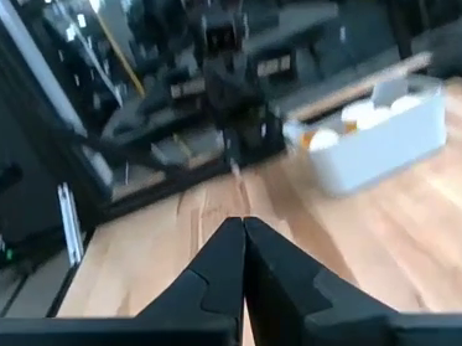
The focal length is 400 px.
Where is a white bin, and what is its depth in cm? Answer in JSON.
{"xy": [378, 150], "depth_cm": 50.8}
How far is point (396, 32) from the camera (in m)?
2.576
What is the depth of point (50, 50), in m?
3.457
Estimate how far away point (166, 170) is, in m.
0.761
